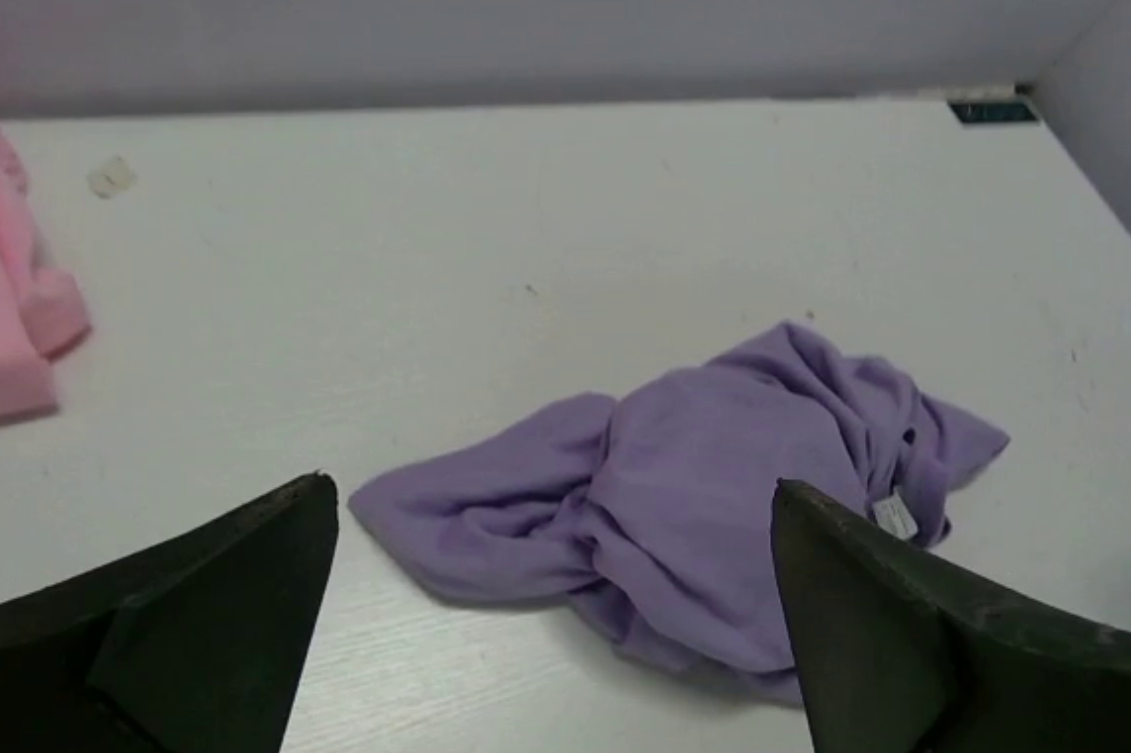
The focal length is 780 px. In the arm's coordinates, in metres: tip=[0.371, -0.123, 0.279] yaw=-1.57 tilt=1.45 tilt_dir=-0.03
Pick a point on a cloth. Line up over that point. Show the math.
Cloth: at (628, 508)
Going straight down, the gripper lands at: (417, 727)
Offset right in the picture ≈ 0.079 m
Offset up in the picture ≈ 0.087 m
Picture right, in the arm's axes = (cos(yaw), sin(yaw)) = (cos(-1.57), sin(-1.57)) = (0.001, -1.000)
Picture up, in the arm's axes = (-sin(yaw), cos(yaw)) = (1.000, 0.001)
Move = offset right × picture right + offset up × picture up = 0.079 × (0.001, -1.000) + 0.087 × (1.000, 0.001) = (0.087, -0.079) m
Goal = tip + move = (0.371, -0.123) + (0.087, -0.079) = (0.458, -0.202) m
Distance to move = √(0.087² + (-0.079)²) = 0.118 m
Lined up before the move (within 0.02 m)? 0.118 ≥ 0.02, so no
